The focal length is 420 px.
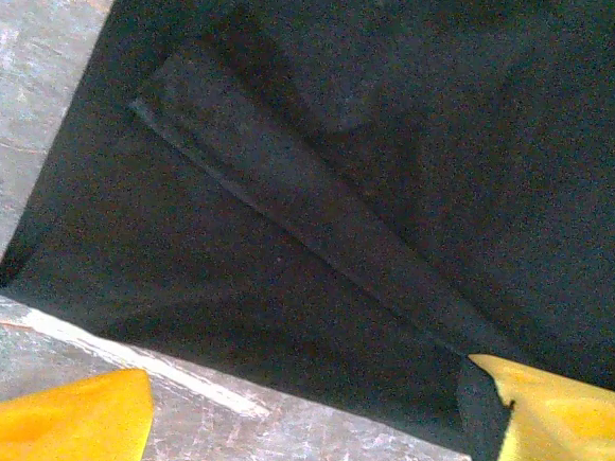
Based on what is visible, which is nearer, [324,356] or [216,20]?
[216,20]

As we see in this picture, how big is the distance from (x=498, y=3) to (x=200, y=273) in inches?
8.17

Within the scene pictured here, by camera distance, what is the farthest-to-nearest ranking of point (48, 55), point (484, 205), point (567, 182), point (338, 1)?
1. point (567, 182)
2. point (484, 205)
3. point (338, 1)
4. point (48, 55)

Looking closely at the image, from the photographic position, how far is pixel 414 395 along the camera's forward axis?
0.841ft

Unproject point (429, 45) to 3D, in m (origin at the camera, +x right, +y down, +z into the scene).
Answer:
(0.061, -0.093, 0.208)

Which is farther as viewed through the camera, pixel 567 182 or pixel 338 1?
pixel 567 182

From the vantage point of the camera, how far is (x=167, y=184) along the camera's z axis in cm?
17.2

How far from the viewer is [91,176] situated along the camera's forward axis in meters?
0.160

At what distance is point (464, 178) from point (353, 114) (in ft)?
0.266

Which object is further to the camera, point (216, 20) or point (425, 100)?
point (425, 100)

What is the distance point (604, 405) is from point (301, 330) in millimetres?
155

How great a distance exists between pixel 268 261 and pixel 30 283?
9.9 cm

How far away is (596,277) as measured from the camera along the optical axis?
307 millimetres

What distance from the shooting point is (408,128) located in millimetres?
214

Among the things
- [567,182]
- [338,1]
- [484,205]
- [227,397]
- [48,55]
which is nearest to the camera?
[48,55]

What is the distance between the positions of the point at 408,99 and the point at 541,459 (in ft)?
0.582

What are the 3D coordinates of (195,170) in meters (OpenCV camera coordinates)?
(-0.048, -0.026, 0.176)

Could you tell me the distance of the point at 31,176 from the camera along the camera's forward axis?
0.498 ft

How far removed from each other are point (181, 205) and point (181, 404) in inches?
3.82

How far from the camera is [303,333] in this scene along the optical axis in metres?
0.216

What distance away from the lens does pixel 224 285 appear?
19.3 centimetres

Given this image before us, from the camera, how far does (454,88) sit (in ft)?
0.722

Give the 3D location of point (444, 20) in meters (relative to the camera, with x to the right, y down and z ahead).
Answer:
(0.069, -0.106, 0.208)
